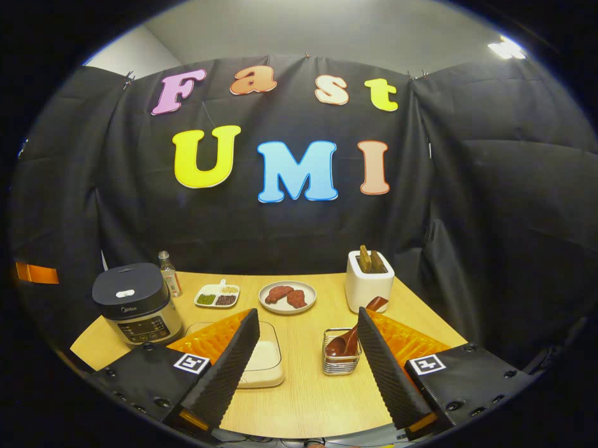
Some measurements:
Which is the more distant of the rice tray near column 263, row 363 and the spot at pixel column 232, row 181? spot at pixel column 232, row 181
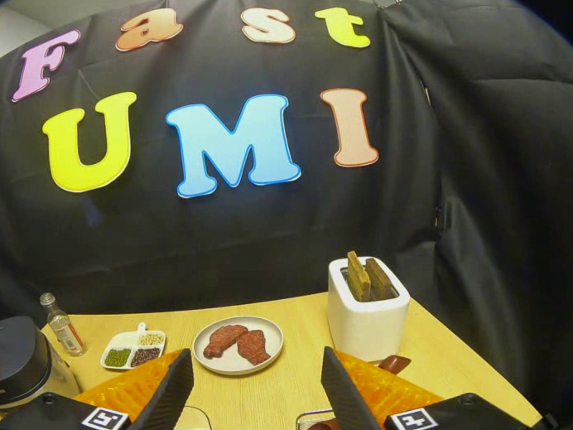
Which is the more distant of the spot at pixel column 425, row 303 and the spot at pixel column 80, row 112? spot at pixel column 425, row 303
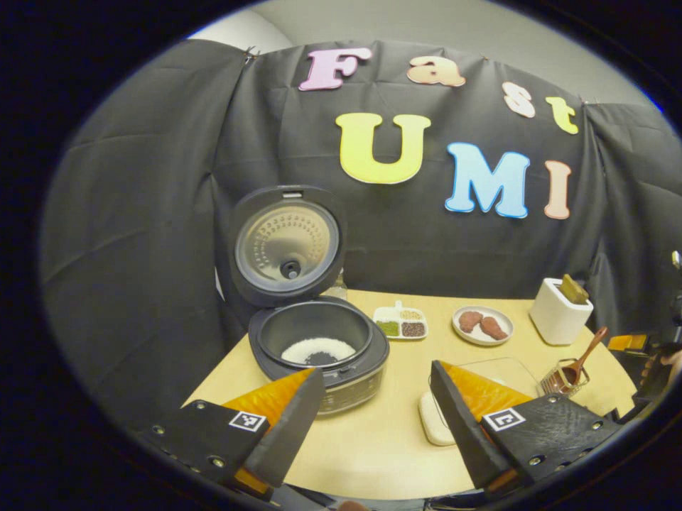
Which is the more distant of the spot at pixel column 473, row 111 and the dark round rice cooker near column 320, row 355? spot at pixel column 473, row 111
